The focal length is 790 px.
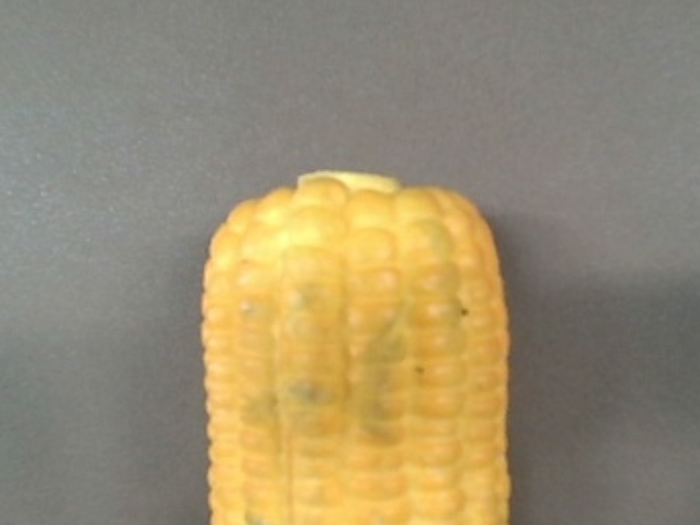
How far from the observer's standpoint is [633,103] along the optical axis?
0.150 metres

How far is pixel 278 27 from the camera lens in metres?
0.156

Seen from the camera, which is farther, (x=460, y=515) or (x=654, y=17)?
(x=654, y=17)

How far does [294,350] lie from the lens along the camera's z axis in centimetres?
11.4

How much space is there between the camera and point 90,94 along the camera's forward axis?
0.521 feet

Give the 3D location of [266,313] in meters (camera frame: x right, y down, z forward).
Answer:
(-0.012, 0.008, 0.116)

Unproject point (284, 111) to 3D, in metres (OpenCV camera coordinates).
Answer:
(-0.012, -0.029, 0.156)

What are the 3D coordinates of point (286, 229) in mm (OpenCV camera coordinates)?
(-9, -5, 118)

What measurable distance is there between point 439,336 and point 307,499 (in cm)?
3.1

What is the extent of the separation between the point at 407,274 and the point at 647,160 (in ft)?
0.211

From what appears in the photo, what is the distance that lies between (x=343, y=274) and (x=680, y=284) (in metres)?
0.074

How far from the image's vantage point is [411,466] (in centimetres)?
11.5

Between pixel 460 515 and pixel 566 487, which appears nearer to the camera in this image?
pixel 460 515

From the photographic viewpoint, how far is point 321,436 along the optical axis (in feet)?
0.376

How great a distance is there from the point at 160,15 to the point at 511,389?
0.327ft

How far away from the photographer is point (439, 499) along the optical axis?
115 millimetres

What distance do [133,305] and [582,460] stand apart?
0.094 meters

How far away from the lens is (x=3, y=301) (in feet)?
0.528

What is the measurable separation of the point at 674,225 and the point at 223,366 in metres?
0.090

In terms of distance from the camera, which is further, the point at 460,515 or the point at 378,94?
the point at 378,94

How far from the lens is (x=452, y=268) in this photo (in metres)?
0.117
